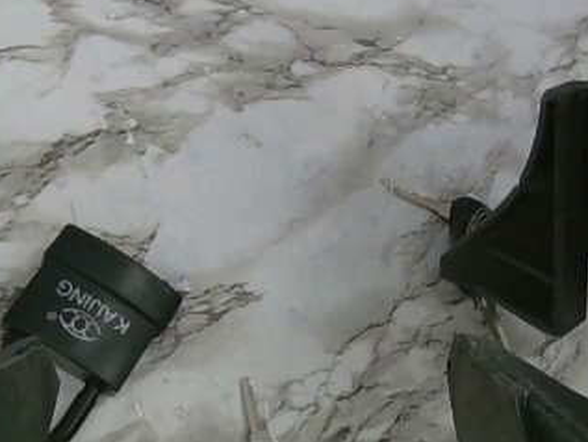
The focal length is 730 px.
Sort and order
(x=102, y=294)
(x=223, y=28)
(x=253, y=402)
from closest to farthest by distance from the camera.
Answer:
(x=102, y=294) < (x=253, y=402) < (x=223, y=28)

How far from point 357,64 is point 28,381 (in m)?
0.33

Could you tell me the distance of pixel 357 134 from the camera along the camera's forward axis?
40.5 cm

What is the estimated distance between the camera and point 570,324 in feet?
0.98

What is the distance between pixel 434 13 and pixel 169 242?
0.25 metres

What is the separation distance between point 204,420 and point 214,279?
6.5 cm

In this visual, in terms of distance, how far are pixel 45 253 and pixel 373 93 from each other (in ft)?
0.71

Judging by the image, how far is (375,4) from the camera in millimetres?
453

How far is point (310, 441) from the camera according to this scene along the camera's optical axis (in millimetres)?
322

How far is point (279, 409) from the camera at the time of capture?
323 millimetres

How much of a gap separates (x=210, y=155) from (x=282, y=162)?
0.127 feet

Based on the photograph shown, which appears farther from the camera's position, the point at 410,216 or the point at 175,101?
the point at 410,216

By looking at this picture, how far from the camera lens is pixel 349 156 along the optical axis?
1.302ft

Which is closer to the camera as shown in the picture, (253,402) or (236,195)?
(253,402)

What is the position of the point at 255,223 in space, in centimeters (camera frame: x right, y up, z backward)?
(-1.9, -0.2, -35.6)

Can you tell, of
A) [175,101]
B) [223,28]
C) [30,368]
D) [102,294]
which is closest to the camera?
[30,368]

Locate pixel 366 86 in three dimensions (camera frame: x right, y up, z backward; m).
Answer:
(0.041, 0.077, -0.423)

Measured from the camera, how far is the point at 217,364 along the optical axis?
320 millimetres

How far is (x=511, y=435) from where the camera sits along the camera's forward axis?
0.11 meters

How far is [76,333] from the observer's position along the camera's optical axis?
27.4 cm

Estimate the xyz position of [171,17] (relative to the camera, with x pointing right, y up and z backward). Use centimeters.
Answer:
(-6.4, 10.6, -38.6)

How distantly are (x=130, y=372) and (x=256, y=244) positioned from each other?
0.317 feet

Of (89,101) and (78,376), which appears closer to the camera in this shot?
(78,376)
